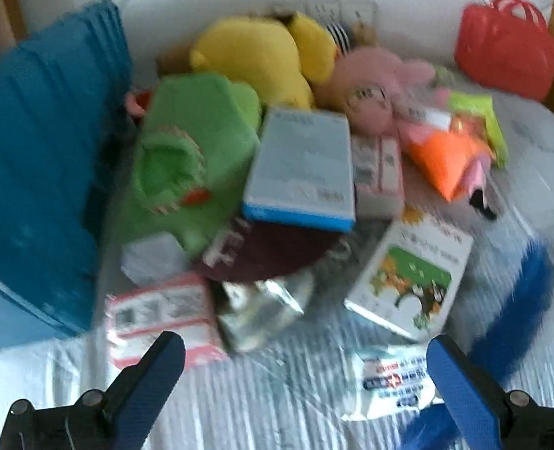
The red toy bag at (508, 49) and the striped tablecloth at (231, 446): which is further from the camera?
The red toy bag.
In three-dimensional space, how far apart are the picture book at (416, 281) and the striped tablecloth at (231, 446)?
Around 24.9 centimeters.
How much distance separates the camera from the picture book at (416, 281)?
Around 28.5 centimeters.
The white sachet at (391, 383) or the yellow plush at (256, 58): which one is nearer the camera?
The white sachet.
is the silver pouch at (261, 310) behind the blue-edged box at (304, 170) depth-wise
No.
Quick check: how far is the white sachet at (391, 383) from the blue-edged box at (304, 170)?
Around 21.6 centimeters.
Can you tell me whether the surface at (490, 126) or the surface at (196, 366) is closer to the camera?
The surface at (196, 366).
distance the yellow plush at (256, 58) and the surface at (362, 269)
Around 26.0 centimeters.
